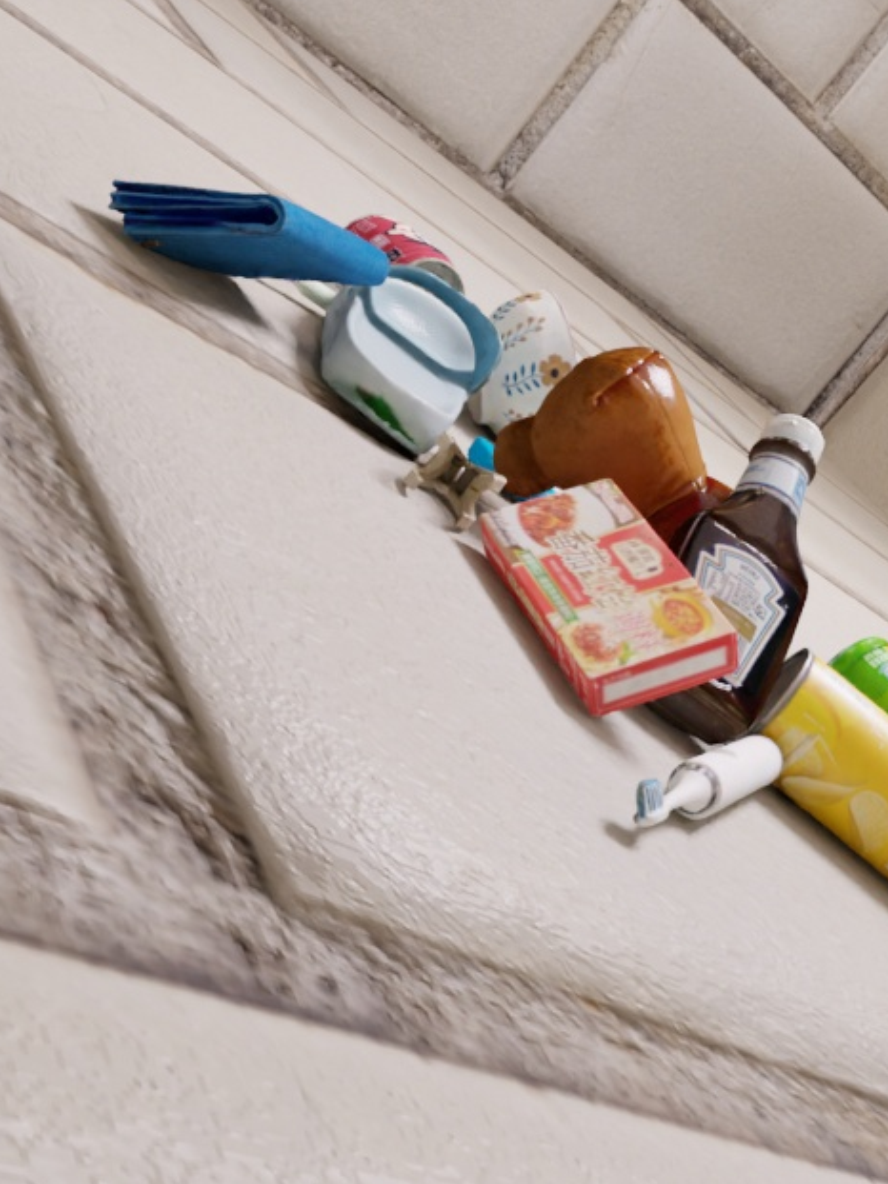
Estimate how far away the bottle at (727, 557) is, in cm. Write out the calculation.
Edges: (767, 423), (721, 743)
True size across the line of sight: about 17.0 cm
Size in the image = sqrt((767 - 721)^2 + (743 - 423)^2) = 323 px
Focal length: about 1750 px
Depth = focal length * true size / size in the image = 1750 * 17.0 / 323 = 92.1 cm
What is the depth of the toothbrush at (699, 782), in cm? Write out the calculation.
Edges: (633, 821), (778, 747)
True size across the line of sight: about 7.3 cm
Size in the image = sqrt((778 - 633)^2 + (821 - 747)^2) = 163 px
Depth = focal length * true size / size in the image = 1750 * 7.3 / 163 = 78.4 cm
